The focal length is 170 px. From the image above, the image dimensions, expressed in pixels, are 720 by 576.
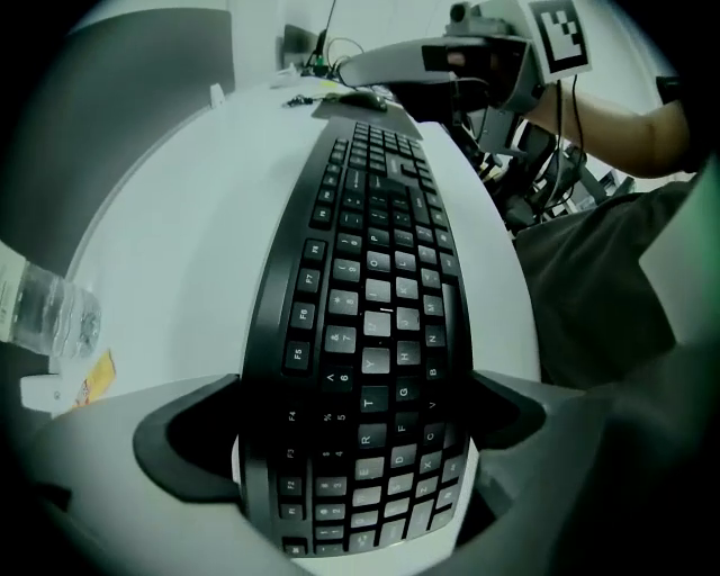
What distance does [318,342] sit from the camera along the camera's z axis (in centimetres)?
9.0

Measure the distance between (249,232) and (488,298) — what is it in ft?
0.739

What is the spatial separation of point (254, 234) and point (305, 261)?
0.047 m

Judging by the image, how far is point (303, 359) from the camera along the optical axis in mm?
84

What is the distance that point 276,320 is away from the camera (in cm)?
9.0

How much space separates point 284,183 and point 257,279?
98 mm

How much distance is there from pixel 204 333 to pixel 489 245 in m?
0.303

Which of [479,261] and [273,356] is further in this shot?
[479,261]

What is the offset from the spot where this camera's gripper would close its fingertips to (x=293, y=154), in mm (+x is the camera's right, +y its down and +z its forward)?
(-83, -205, 45)

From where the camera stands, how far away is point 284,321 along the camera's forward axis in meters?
0.091

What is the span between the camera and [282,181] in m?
0.135

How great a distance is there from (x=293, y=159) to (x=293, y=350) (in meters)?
0.190

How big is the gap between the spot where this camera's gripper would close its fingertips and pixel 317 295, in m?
0.060

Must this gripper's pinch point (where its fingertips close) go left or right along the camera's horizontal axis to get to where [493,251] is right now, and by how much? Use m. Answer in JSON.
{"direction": "right", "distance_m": 0.170}

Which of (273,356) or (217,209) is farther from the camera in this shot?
(217,209)

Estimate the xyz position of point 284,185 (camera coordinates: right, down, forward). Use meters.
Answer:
(-0.069, -0.095, 0.133)

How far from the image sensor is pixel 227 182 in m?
0.118

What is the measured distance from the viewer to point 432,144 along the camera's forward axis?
302 mm

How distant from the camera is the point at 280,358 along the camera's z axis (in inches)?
3.20

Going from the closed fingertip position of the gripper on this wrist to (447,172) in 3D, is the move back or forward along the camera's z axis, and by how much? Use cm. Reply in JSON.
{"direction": "forward", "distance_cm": 13.6}

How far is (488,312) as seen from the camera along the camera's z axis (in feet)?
0.474

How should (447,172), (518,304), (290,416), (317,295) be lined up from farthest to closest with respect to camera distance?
1. (447,172)
2. (518,304)
3. (317,295)
4. (290,416)

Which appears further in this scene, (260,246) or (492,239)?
(492,239)

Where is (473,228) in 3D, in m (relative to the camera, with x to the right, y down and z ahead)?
(0.150, -0.079, 0.193)

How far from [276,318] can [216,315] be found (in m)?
0.039

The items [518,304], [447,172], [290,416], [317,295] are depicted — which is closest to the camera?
[290,416]

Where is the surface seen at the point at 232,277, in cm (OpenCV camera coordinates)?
(-8.1, -0.7, 9.4)
